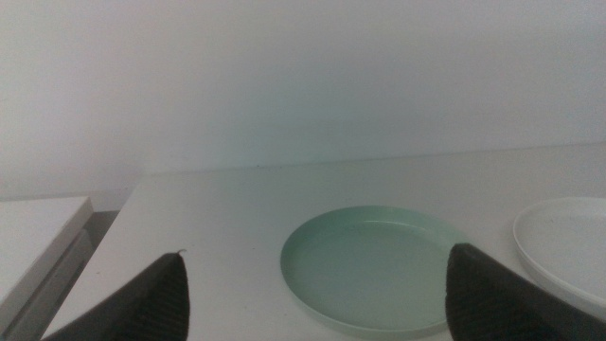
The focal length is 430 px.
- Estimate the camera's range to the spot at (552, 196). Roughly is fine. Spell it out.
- Fifty-three centimetres
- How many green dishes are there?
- There is one green dish.
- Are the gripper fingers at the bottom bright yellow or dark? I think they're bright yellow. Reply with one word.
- Dark
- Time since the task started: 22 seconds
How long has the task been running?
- 22 seconds
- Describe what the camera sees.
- A pale green dish and part of a white dish sit on a light tabletop against a plain wall, with dark gripper fingers at the bottom edge.
